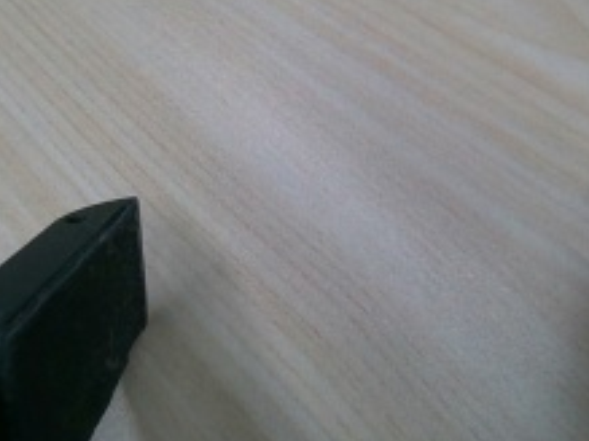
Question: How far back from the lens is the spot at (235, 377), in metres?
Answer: 0.099 m

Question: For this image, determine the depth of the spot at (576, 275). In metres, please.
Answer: 0.102 m

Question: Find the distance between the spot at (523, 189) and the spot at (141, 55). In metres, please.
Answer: 0.086 m

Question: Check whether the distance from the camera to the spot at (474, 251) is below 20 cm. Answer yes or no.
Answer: Yes

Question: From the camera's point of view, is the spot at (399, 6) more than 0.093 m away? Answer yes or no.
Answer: Yes

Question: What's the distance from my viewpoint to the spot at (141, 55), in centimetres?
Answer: 12.9 cm

